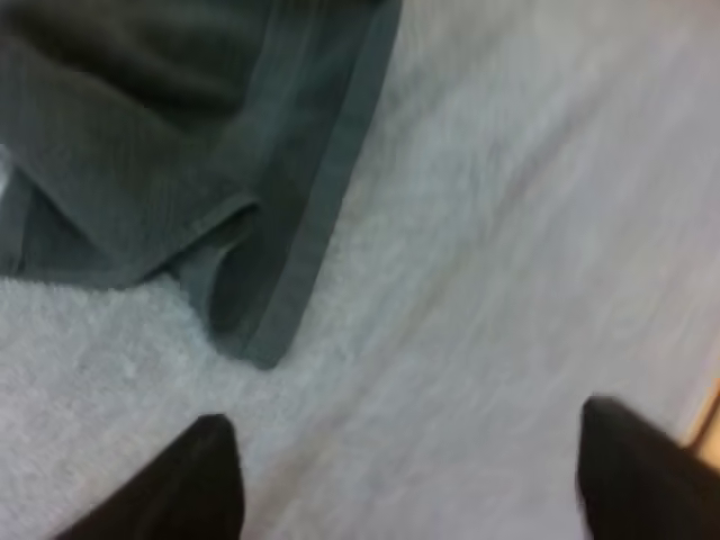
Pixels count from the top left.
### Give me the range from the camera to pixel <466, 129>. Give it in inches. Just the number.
16

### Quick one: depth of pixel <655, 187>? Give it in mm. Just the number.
396

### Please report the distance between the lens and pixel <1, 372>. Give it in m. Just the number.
0.32

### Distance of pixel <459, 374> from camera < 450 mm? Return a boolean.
true

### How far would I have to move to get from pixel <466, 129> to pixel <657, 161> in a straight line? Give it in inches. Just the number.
4

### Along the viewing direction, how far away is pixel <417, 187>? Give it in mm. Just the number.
384

